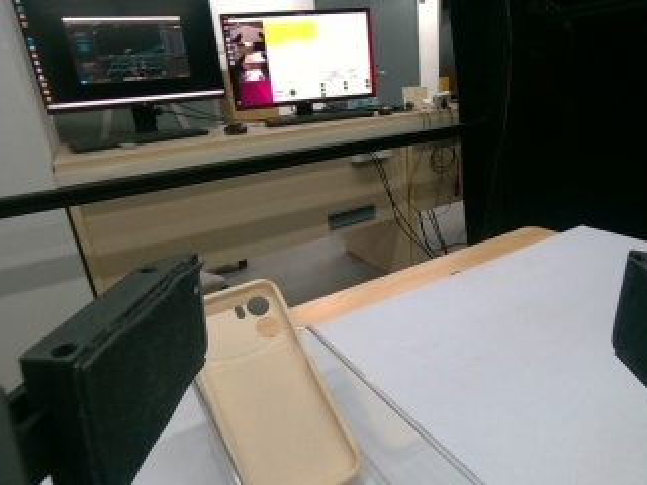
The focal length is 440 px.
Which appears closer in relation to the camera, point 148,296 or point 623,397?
point 148,296

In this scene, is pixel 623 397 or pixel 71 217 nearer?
pixel 623 397

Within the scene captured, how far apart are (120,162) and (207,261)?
417 mm

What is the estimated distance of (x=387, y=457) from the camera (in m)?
0.32

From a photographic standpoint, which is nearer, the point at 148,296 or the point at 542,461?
the point at 148,296

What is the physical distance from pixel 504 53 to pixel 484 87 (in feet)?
0.41

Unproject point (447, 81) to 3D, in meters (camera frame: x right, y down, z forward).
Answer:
(0.621, -0.801, 2.134)

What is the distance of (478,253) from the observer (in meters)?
0.70

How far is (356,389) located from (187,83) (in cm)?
161.3

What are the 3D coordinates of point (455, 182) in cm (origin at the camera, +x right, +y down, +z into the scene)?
(60.0, -27.0, 193.9)

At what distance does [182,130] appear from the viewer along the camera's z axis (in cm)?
167.2

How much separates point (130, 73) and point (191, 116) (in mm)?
380

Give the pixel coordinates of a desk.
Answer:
(267, 178)

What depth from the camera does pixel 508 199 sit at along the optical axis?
1581 millimetres

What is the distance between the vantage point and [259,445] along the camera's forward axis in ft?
0.99

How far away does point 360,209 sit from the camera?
175.9 centimetres

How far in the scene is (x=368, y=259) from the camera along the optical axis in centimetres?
227.5

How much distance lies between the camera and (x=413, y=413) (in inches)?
14.02
